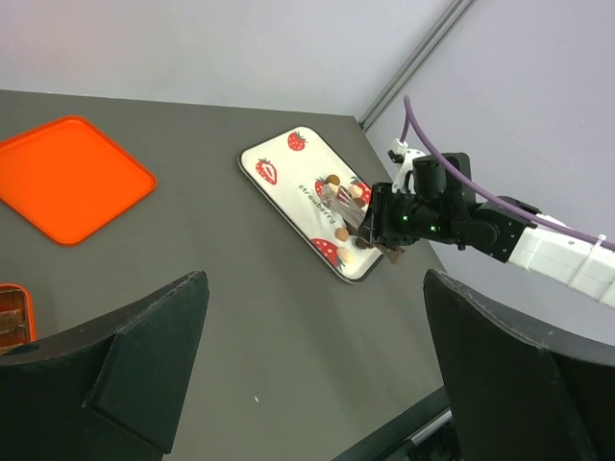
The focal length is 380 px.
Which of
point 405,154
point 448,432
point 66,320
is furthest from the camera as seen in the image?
point 448,432

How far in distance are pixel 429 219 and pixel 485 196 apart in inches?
3.10

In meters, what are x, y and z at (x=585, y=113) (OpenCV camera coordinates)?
(0.504, -0.217, 0.685)

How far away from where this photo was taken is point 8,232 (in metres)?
0.485

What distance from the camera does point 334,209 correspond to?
0.787m

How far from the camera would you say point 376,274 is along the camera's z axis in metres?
0.774

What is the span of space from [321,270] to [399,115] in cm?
54.2

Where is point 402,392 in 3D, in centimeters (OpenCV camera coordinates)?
(15.8, 28.4, 65.7)

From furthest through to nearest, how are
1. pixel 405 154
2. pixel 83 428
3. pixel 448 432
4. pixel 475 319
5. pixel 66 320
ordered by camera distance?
pixel 448 432, pixel 405 154, pixel 66 320, pixel 475 319, pixel 83 428

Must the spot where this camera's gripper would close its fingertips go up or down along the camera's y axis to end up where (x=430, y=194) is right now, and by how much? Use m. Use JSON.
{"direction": "up", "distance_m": 0.068}

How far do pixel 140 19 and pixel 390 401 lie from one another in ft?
2.451

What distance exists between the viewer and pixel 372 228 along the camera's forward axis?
1.985 ft

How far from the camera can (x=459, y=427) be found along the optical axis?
0.112m

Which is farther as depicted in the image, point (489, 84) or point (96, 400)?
point (489, 84)

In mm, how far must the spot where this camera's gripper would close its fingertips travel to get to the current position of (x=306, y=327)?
501

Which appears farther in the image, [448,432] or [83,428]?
[448,432]

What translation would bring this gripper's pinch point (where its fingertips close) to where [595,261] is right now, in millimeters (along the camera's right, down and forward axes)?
(298, 13, 243)

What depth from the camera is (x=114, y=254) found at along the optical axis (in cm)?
53.8

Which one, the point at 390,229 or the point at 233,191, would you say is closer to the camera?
the point at 390,229

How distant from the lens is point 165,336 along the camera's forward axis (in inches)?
4.29

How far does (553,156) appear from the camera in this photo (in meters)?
0.737

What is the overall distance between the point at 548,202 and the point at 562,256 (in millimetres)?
410

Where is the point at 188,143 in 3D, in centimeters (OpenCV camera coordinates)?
(-23.6, -16.8, 71.6)

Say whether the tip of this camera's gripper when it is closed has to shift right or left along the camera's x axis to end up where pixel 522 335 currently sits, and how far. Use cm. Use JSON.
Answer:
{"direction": "right", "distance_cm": 4.5}

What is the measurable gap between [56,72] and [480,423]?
2.462 ft

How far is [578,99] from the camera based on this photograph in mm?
690

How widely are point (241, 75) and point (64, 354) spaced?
78.9cm
